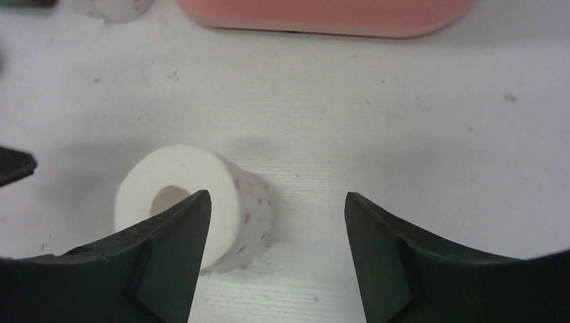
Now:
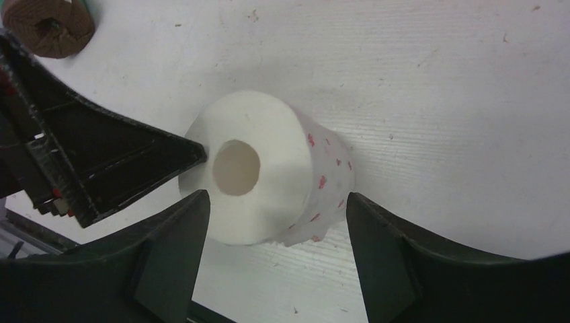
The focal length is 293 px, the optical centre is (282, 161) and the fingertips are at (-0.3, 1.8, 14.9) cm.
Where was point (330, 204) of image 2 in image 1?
[254, 236]
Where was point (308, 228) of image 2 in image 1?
[236, 259]
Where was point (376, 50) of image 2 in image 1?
[280, 107]
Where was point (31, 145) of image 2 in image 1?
out of view
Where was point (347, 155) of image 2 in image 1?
[265, 193]
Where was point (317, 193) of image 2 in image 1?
[243, 227]
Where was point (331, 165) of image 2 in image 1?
[254, 203]
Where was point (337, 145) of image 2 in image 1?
[256, 185]
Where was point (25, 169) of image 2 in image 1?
out of view
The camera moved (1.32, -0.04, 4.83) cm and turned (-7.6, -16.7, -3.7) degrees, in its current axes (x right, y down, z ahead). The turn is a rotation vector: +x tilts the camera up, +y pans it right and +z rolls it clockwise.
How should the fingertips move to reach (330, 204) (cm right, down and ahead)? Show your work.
In image 1: (254, 236)
Lens distortion: small
With the camera's turn undone = (254, 236) rotated by (7.6, 16.7, 3.7) degrees = (336, 197)
Parallax in y = 197 - 204 = -7 px, too small to triangulate
Depth: about 22.2 cm
Right of the camera = (x - centre x) * depth / focal length = (330 - 282) * 22.2 / 293 = 3.6 cm
Down from the camera = (y - centre y) * depth / focal length = (204 - 161) * 22.2 / 293 = 3.3 cm
Offset = (right, down, depth) - fingertips = (3.6, 3.3, 22.2) - (-0.3, 1.8, 14.9) = (3.9, 1.5, 7.3) cm
Between the fingers? no
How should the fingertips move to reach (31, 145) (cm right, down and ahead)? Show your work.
In image 1: out of view, so can't triangulate
Depth: about 14.1 cm
Right of the camera: about -12.3 cm
Down from the camera: about -0.8 cm
Offset = (right, down, depth) - fingertips = (-12.3, -0.8, 14.1) - (-0.3, 1.8, 14.9) = (-12.0, -2.6, -0.8) cm
Between the fingers? no
